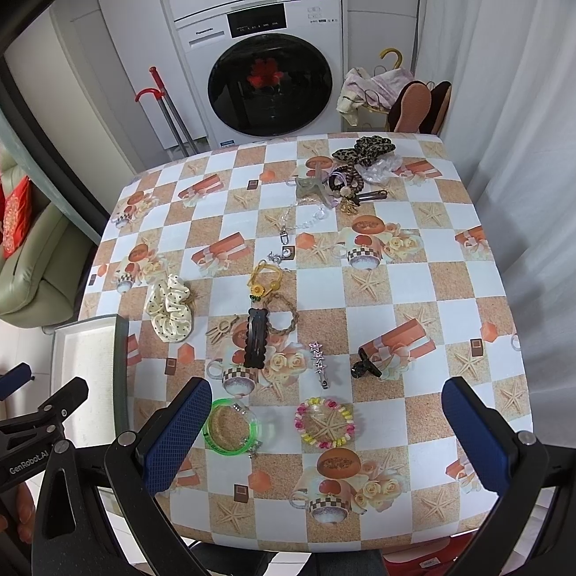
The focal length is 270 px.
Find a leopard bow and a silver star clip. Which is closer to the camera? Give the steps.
Leopard bow: at (368, 151), depth ≈ 43.5 cm
Silver star clip: at (321, 363), depth ≈ 34.4 cm
Compare the depths: 34.4 < 43.5
Answer: silver star clip
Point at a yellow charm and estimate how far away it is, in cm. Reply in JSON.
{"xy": [262, 279], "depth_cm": 39.5}
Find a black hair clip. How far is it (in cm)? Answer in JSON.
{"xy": [256, 338], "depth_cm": 35.4}
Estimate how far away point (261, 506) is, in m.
0.271
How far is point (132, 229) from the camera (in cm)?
45.5
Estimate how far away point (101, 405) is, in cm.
31.5
